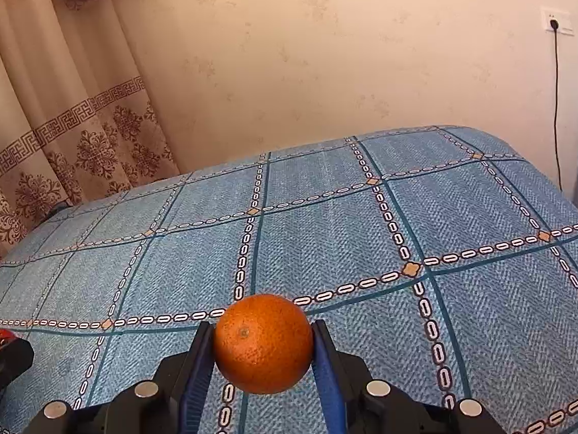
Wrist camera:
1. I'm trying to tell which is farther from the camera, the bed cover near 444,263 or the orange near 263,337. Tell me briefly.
My answer is the bed cover.
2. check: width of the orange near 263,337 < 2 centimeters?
no
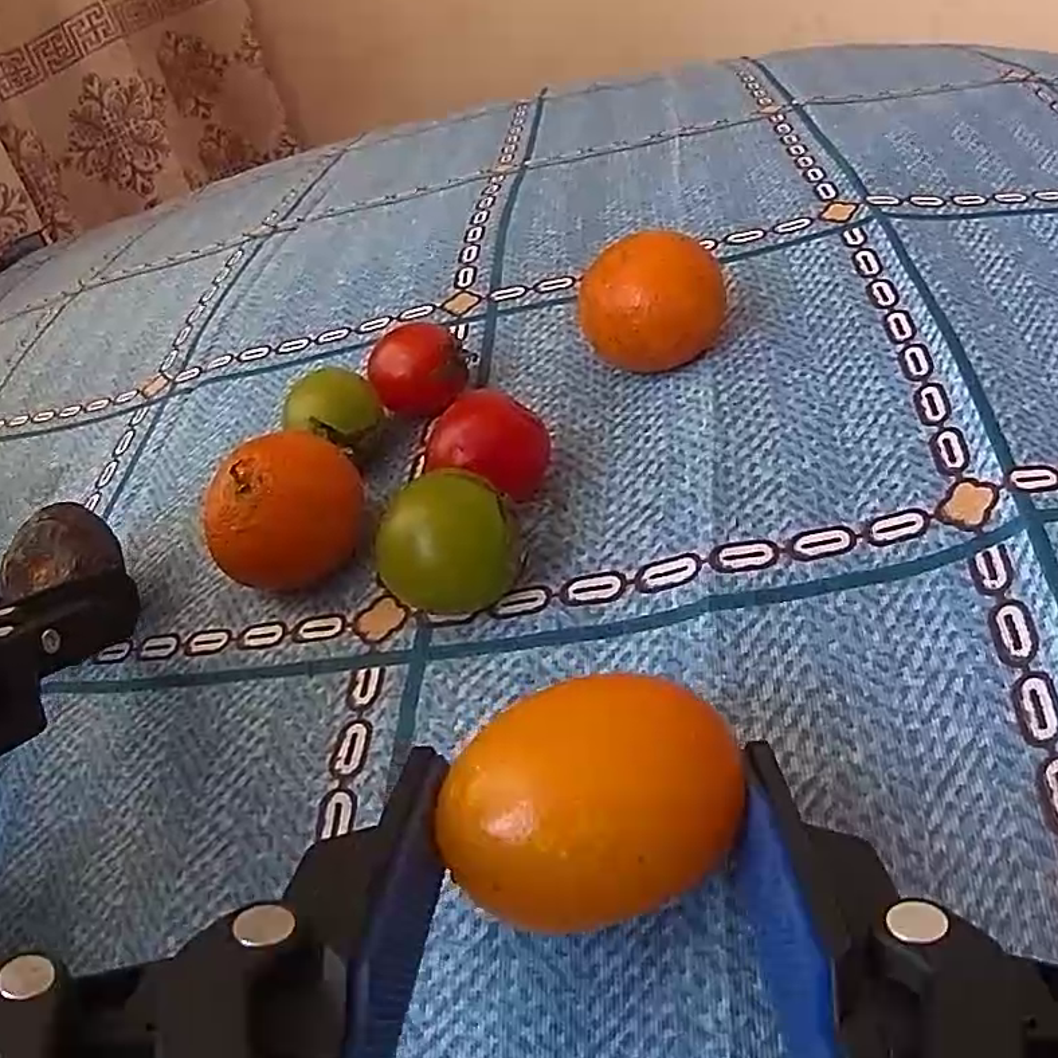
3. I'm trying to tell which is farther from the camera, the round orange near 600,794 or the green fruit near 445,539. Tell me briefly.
My answer is the green fruit.
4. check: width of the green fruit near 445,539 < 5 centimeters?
yes
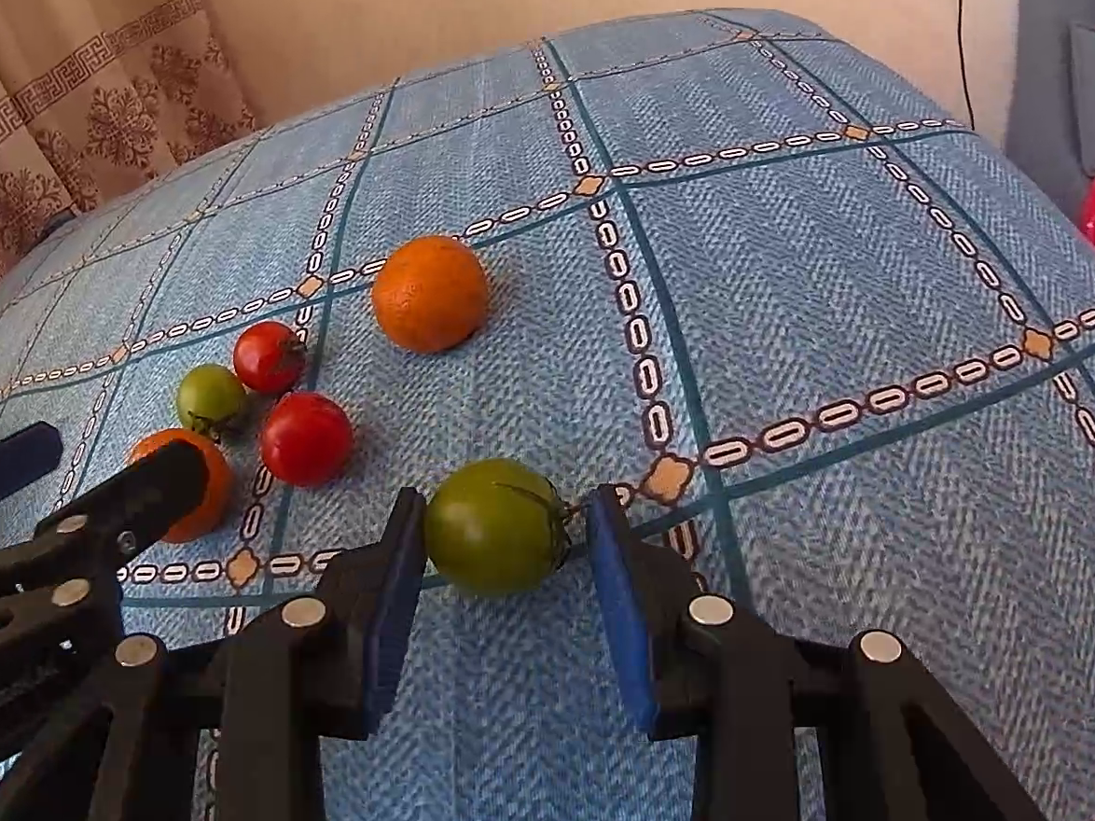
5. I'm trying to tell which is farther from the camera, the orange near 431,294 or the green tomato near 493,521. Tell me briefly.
My answer is the orange.
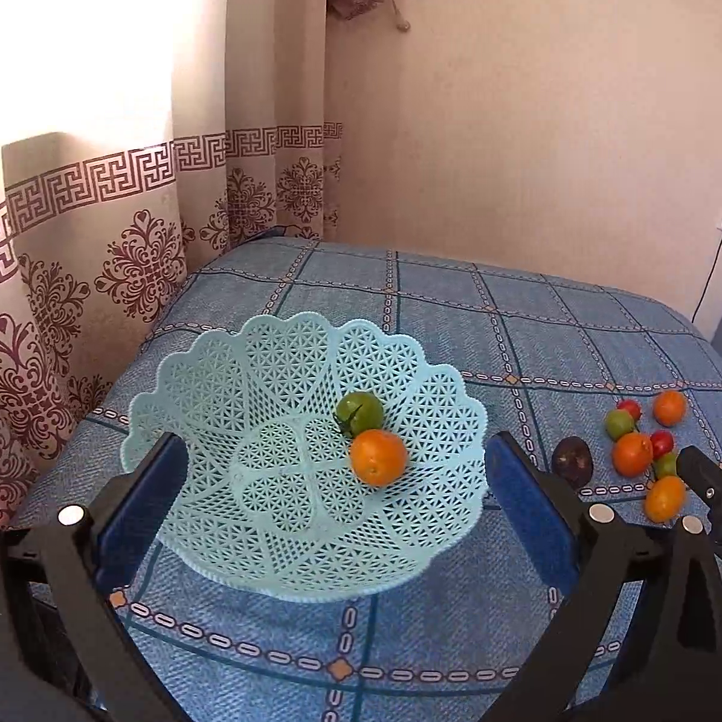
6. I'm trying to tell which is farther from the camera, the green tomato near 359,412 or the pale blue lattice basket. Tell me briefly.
My answer is the green tomato.
